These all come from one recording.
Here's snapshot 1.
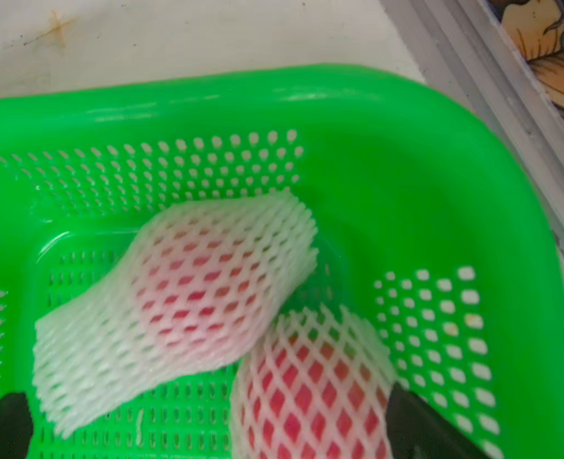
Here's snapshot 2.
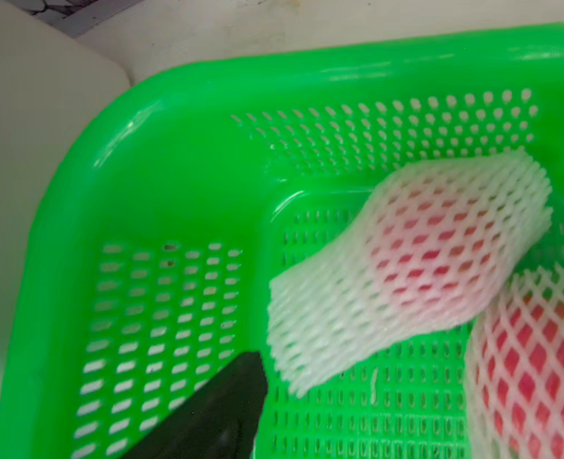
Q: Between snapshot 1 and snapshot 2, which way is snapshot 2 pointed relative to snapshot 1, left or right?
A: left
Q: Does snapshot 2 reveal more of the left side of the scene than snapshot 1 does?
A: yes
